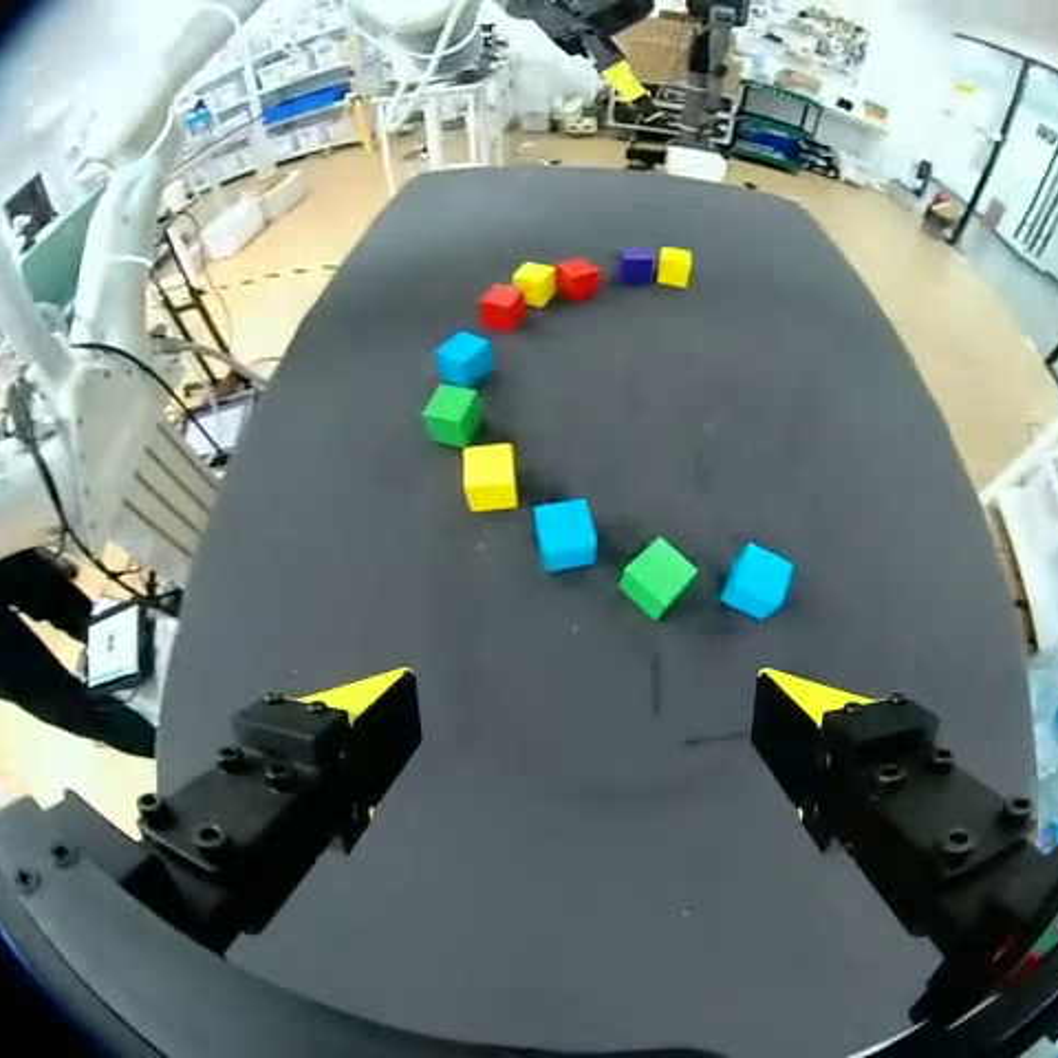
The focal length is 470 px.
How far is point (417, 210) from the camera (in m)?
0.515
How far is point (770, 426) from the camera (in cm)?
35.5
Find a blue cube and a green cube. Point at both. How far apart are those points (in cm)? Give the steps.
Blue cube: at (757, 585), depth ≈ 25.5 cm
Green cube: at (660, 574), depth ≈ 25.3 cm
Gap in the image plane ≈ 5.7 cm
Depth gap = 25.5 - 25.3 = 0.2 cm
Total distance = sqrt(gap in the image plane^2 + depth gap^2) = sqrt(5.7^2 + 0.2^2) = 5.7 cm
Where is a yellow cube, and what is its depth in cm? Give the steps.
Pixel: (488, 463)
Opposite edges: (487, 446), (491, 510)
Size in pixels = sqrt((491 - 487)^2 + (510 - 446)^2) = 64 px
Actual size ≈ 4.0 cm
Distance from the camera = focal length * actual size / size in pixels = 470 * 4.0 / 64 = 29.4 cm
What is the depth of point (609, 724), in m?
0.238
